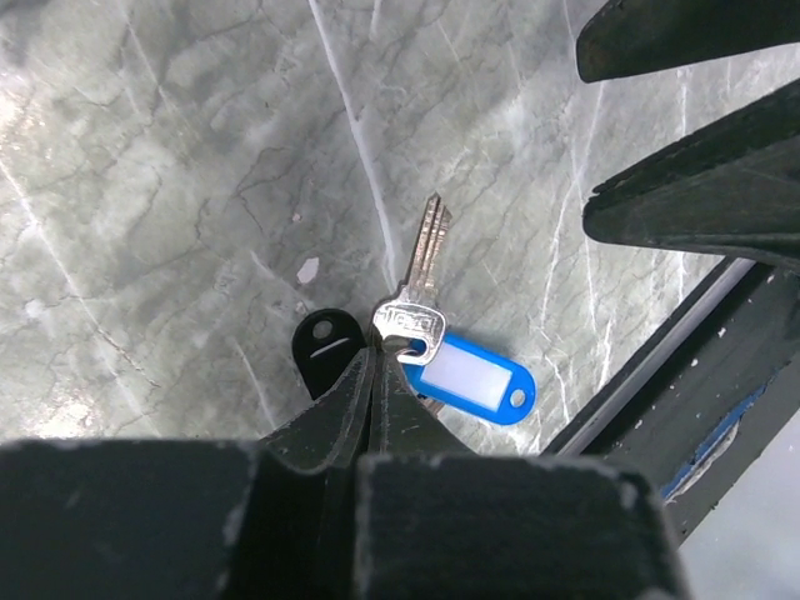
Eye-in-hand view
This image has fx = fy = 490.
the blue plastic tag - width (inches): 0.9
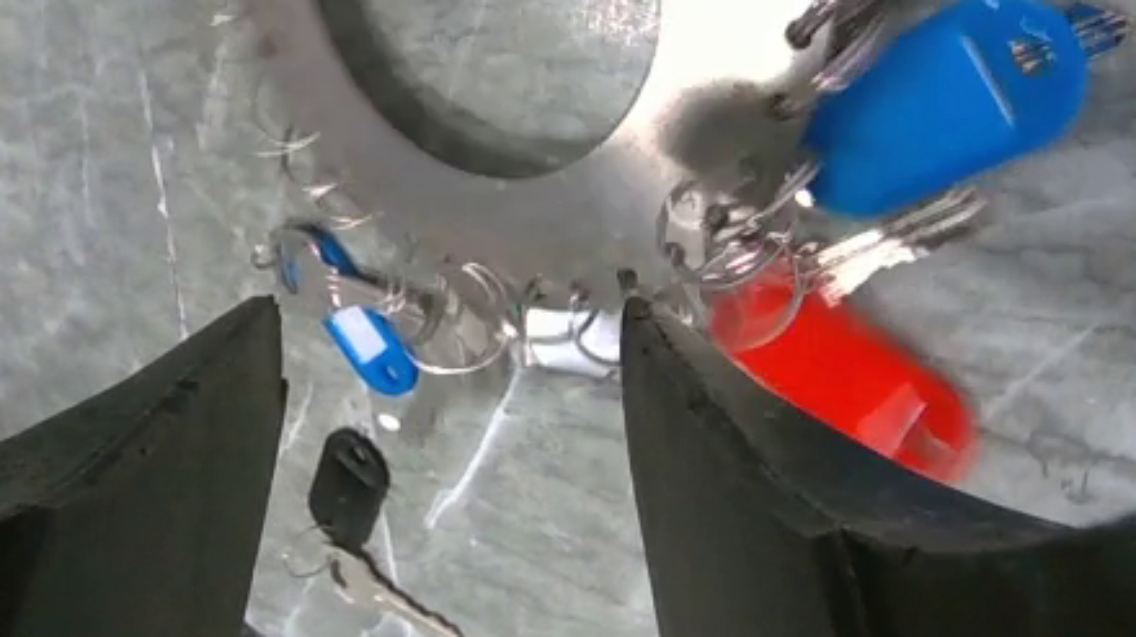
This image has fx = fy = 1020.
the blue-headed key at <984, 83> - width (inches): 0.9
